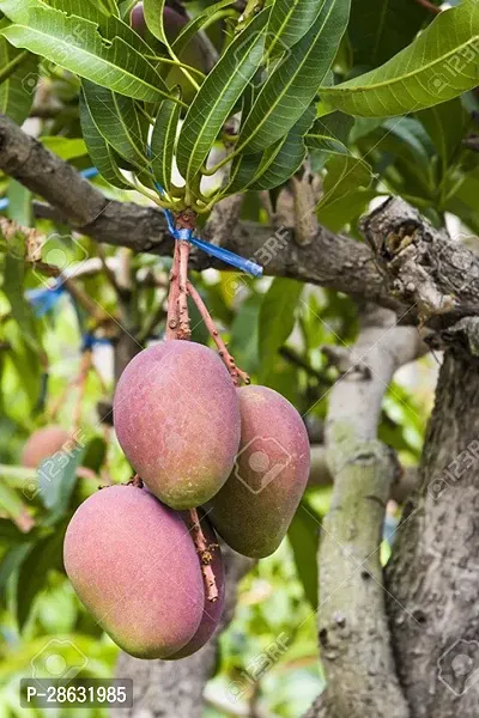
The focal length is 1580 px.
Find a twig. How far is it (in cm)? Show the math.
Pixel: (217, 339)
Edge pixels: (188, 281), (244, 383)
Span in pixels = √((244 − 188)² + (383 − 281)²) = 116 px
True span ≈ 7.8 cm
Distance = focal length × true span / span in pixels = 1580 × 7.8 / 116 = 106.2 cm
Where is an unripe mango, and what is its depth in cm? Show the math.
Pixel: (135, 571)
Edge pixels: (98, 492), (174, 652)
Span in pixels = √((174 − 98)² + (652 − 492)²) = 177 px
True span ≈ 10.9 cm
Distance = focal length × true span / span in pixels = 1580 × 10.9 / 177 = 97.3 cm
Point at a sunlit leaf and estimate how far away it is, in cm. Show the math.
Pixel: (219, 96)
Edge pixels: (180, 170), (266, 10)
Span in pixels = √((266 − 180)² + (170 − 10)²) = 182 px
True span ≈ 11.9 cm
Distance = focal length × true span / span in pixels = 1580 × 11.9 / 182 = 103.3 cm
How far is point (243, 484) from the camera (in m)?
1.01
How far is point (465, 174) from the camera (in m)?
1.47
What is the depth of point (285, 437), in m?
1.00
